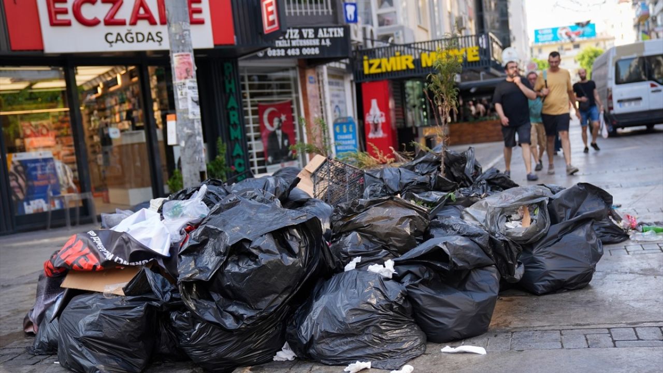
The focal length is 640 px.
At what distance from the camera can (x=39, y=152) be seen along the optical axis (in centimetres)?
1052

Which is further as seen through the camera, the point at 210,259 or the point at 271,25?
the point at 271,25

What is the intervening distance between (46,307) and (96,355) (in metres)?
0.98

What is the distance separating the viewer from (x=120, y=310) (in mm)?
3773

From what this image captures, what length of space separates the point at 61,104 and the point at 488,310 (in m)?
9.13

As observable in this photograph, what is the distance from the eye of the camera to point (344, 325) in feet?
11.5

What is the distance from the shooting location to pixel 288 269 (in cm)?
358

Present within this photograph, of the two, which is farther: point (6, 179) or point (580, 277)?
point (6, 179)

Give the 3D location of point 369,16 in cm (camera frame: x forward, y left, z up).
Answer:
(2052, -122, 547)

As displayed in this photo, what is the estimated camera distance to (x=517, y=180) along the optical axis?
9.71 metres

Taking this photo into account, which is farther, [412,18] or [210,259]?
[412,18]

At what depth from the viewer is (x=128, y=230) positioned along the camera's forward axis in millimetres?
4215

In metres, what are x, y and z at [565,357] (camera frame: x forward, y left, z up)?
(3.24, -1.19, -0.86)

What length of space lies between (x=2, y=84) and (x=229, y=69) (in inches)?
162

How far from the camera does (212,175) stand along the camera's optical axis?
1178 cm

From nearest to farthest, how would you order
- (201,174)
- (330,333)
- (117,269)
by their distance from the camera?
(330,333) → (117,269) → (201,174)

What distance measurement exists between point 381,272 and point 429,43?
55.0 feet

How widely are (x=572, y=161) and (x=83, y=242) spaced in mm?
9753

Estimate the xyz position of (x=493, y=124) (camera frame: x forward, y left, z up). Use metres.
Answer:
(24.00, -6.08, 2.35)

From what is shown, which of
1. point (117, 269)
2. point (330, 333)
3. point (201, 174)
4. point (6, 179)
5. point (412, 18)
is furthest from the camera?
point (412, 18)

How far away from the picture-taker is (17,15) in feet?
30.1

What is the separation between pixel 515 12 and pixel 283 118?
6758cm

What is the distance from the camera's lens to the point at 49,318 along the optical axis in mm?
4281
